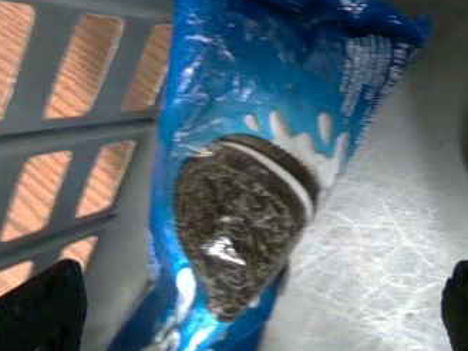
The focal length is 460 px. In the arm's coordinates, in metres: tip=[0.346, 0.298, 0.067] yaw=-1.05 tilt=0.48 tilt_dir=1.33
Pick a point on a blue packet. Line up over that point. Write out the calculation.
Blue packet: at (293, 51)
Going straight down, the gripper lands at: (275, 262)
Offset right in the image ≈ 0.004 m
Offset up in the image ≈ 0.049 m
Image right, in the arm's axes = (cos(yaw), sin(yaw)) = (cos(-1.05), sin(-1.05)) = (0.498, -0.867)
Image up, in the arm's axes = (-sin(yaw), cos(yaw)) = (0.867, 0.498)
Move = offset right × image right + offset up × image up = 0.004 × (0.498, -0.867) + 0.049 × (0.867, 0.498) = (0.044, 0.021) m
Goal = tip + move = (0.346, 0.298) + (0.044, 0.021) = (0.390, 0.319) m
Length of the move = √(0.044² + 0.021²) = 0.049 m
Lined up to begin with (within 0.02 m)? 0.049 ≥ 0.02, so no
